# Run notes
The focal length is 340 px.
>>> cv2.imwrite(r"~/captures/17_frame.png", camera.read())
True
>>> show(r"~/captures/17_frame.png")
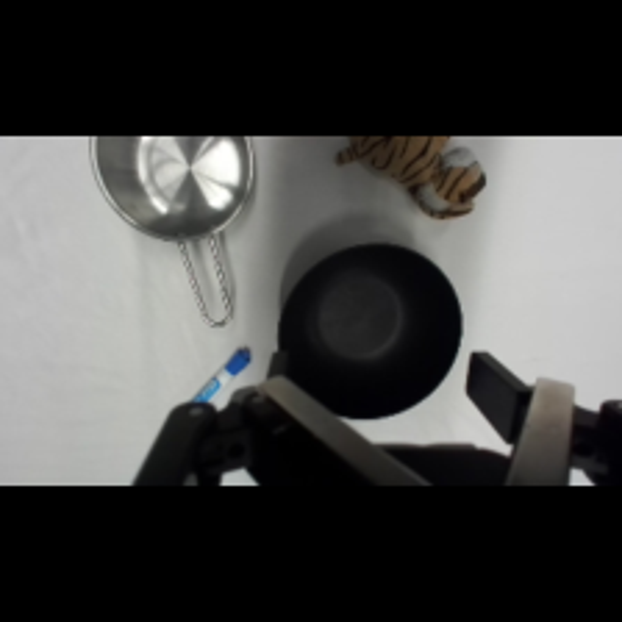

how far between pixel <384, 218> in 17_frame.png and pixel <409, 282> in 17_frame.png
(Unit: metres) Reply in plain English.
I'd say 0.072 m.

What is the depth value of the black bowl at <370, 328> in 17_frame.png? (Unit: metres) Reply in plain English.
That's 0.376 m.

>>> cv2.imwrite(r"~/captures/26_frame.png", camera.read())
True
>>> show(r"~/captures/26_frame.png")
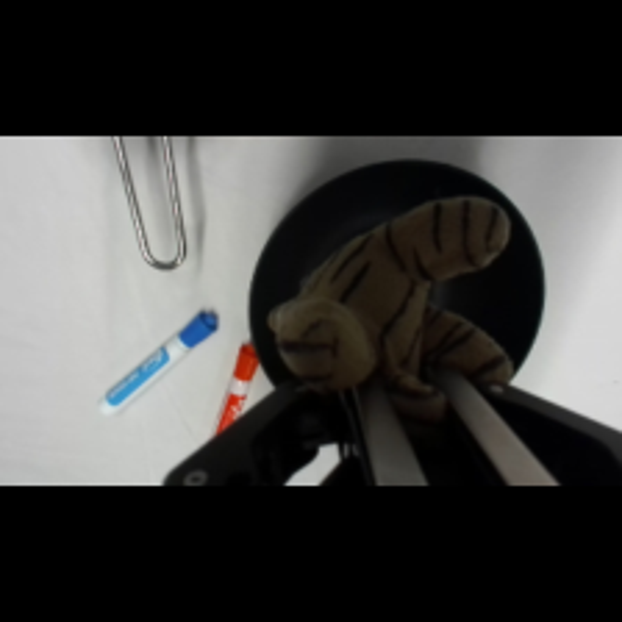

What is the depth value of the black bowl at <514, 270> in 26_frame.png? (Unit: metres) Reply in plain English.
Looks like 0.210 m.

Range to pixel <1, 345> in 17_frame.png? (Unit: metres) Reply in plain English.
I'd estimate 0.363 m.

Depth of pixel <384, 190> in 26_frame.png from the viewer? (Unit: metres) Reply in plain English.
Somewhere near 0.210 m.

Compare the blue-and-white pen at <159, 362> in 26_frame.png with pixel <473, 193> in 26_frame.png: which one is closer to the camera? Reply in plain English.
Pixel <473, 193> in 26_frame.png is closer to the camera.

